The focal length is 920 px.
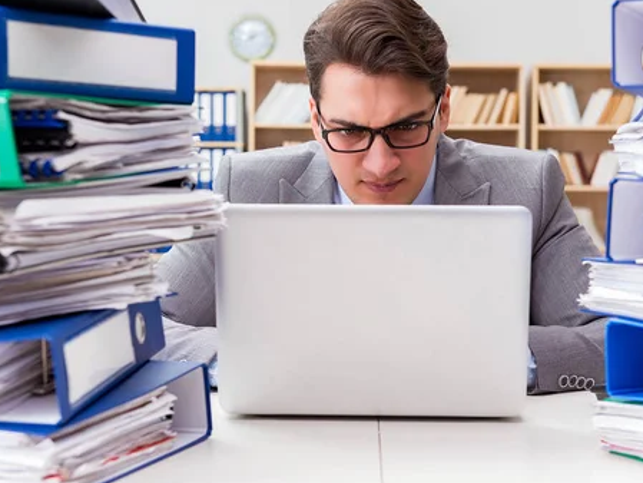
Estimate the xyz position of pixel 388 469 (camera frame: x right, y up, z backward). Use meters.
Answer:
(0.06, -0.22, -0.87)

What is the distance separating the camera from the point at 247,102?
5.77 metres

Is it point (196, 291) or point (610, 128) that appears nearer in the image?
point (196, 291)

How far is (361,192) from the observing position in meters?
1.83

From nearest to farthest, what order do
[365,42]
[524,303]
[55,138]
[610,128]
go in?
[55,138]
[524,303]
[365,42]
[610,128]

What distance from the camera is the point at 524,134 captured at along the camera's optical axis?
5.50 meters

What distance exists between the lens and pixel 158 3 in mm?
5816

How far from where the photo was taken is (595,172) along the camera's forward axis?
5.45 meters

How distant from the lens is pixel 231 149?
5420 mm

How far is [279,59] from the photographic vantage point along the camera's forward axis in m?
5.82

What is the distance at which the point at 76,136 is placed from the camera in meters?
0.82

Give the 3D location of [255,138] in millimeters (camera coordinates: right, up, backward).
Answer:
(-396, 621, -5530)

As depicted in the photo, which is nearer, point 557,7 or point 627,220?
point 627,220

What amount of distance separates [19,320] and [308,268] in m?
0.31

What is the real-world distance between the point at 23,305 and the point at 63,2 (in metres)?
0.28

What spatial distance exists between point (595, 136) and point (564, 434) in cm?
491

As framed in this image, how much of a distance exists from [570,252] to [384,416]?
3.21 ft

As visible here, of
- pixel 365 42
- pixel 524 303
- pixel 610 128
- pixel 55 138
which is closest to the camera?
pixel 55 138

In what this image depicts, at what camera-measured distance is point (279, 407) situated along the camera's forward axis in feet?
3.41

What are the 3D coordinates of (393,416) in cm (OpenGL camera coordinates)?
(8, -20, -105)

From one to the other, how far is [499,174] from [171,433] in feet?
3.99

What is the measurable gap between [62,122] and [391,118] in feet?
3.25
